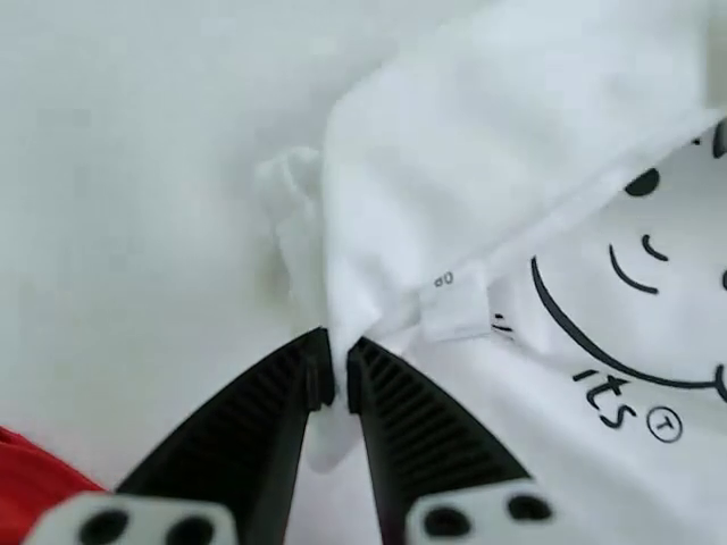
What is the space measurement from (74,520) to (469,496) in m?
0.054

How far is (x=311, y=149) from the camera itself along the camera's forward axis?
7.63 inches

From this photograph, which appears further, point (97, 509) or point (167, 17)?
point (167, 17)

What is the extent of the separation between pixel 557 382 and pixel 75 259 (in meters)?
0.205

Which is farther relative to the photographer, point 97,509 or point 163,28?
point 163,28

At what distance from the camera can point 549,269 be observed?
0.182 m

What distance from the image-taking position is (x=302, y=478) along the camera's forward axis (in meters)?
0.212

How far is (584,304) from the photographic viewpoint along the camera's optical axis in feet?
0.595

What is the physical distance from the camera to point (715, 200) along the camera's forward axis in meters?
0.171

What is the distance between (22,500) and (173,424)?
0.089 metres

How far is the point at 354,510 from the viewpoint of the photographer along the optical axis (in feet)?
0.688

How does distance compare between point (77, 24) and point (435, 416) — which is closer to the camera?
point (435, 416)

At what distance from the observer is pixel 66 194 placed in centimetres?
22.5

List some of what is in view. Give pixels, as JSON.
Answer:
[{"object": "small sewn label", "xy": [457, 310]}]

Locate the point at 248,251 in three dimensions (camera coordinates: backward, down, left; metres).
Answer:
(-0.209, -0.008, 0.047)

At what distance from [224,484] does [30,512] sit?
222mm

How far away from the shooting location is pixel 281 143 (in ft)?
0.660

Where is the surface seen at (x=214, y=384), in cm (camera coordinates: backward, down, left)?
(-21.8, 4.8, 6.3)
